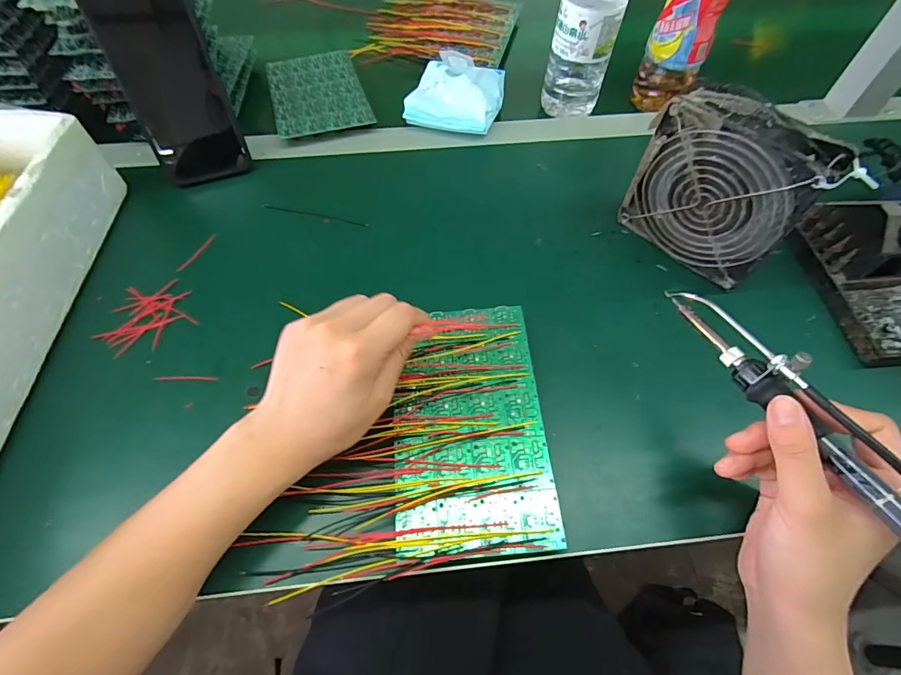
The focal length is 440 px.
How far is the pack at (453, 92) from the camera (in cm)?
47.8
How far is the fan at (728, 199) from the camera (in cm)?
34.5
